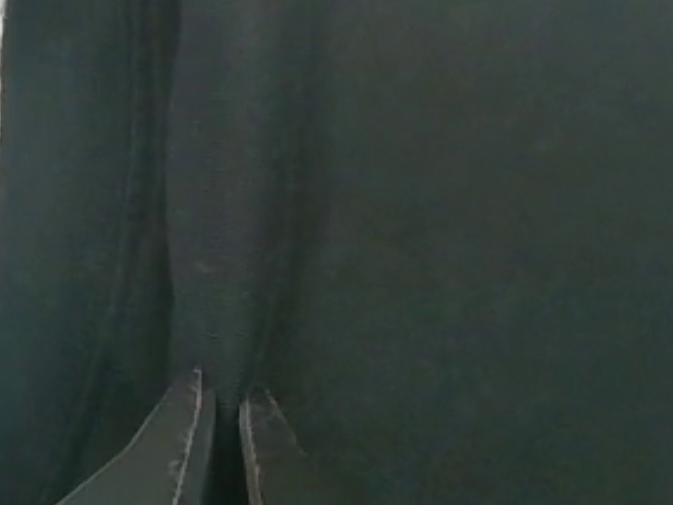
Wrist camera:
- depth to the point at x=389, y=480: 184 millimetres
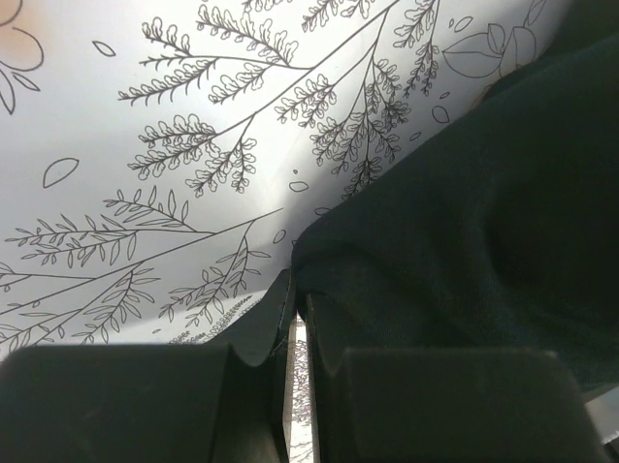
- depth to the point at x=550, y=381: 32 millimetres
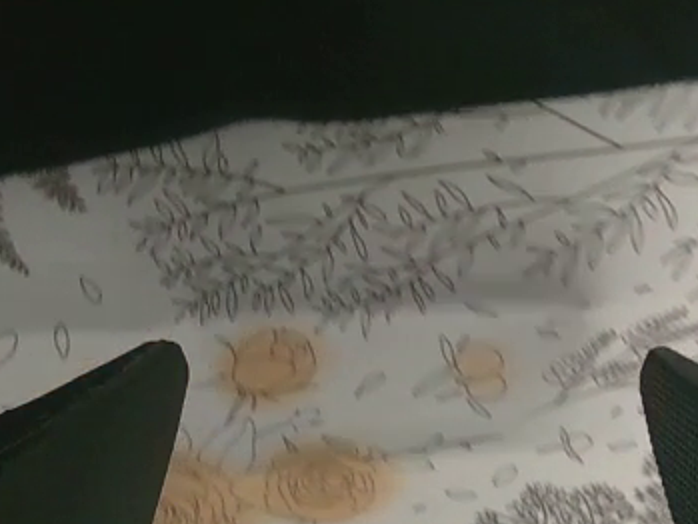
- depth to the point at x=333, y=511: 196 millimetres
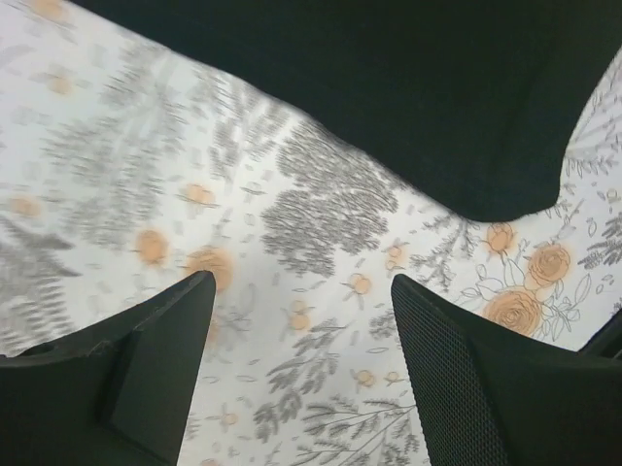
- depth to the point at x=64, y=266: 241 millimetres
